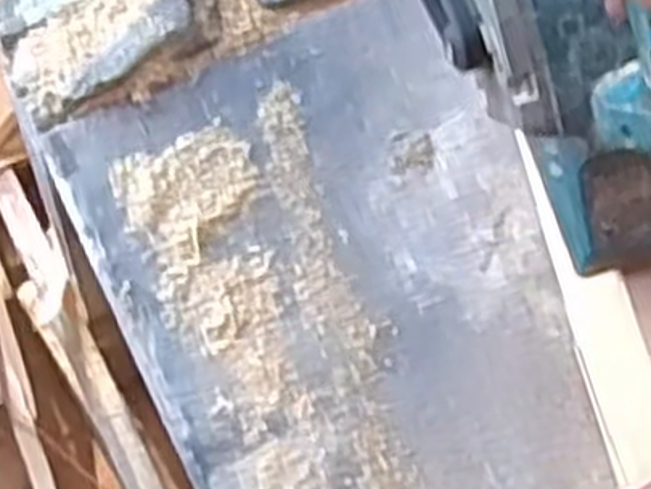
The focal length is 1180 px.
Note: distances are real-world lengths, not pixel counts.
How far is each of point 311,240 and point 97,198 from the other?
0.11 metres

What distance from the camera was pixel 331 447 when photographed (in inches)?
22.43

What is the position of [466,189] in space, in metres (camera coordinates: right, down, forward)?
(0.073, -0.029, 0.613)

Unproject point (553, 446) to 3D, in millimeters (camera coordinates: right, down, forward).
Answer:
(110, 97, 583)

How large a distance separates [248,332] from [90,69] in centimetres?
15.6

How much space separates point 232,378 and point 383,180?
0.423 ft

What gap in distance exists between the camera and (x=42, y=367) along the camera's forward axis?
1112 mm

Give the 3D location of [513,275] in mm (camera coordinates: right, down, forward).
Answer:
(95, 15, 602)

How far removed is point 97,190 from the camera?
0.59 m

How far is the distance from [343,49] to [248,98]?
5.9 centimetres

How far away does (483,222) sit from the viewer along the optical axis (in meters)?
0.61

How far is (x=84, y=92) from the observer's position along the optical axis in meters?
0.59

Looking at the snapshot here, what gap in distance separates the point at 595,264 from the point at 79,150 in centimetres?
25.9

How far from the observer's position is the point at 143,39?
60.3 cm

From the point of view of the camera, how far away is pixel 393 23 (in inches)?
24.95

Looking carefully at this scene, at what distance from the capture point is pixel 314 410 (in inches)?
22.59

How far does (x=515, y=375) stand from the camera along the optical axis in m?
0.59
